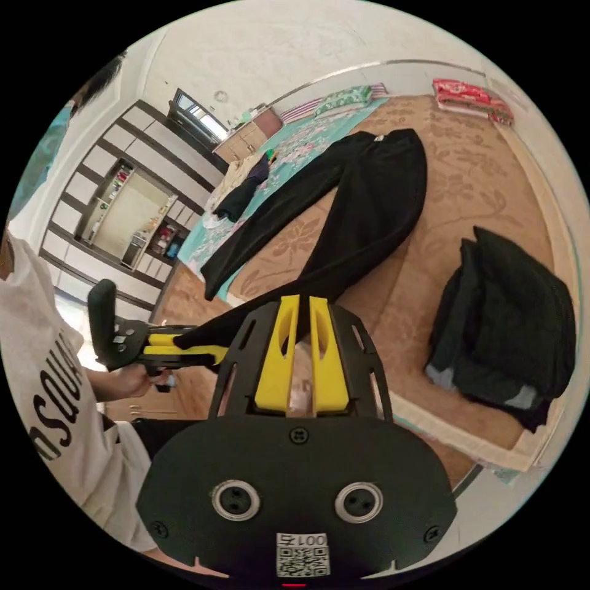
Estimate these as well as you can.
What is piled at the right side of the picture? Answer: It is a pile of dark folded clothes.
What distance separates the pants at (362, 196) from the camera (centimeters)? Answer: 48
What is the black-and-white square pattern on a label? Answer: It is a QR code.
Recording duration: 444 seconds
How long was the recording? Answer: 444 seconds
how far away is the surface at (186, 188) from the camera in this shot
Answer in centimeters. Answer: 288
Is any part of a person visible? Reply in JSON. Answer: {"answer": "yes"}
